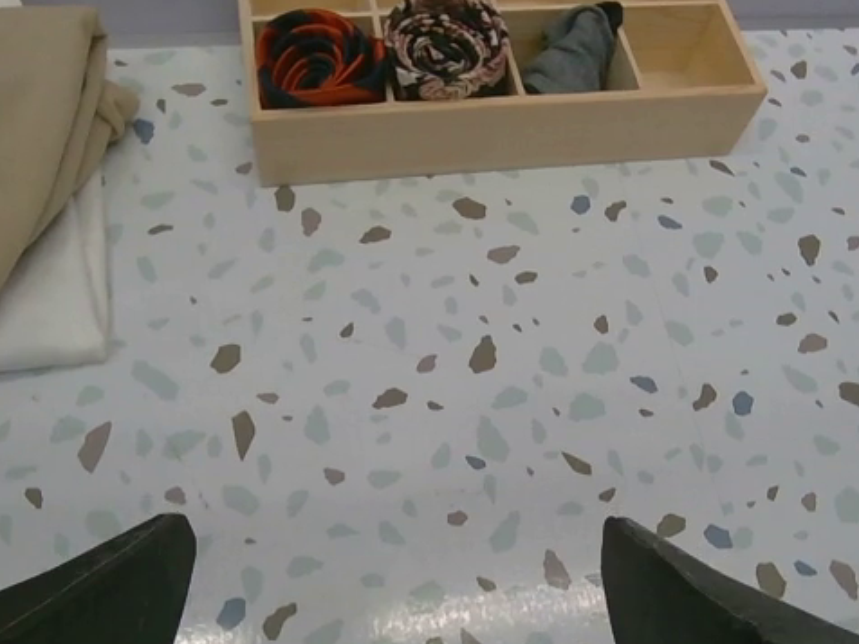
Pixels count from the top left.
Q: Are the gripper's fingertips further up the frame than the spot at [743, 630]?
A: yes
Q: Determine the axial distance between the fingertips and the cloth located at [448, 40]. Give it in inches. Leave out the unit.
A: 14.1
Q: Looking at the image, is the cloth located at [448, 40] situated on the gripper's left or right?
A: right
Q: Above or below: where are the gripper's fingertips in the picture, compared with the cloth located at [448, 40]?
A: below
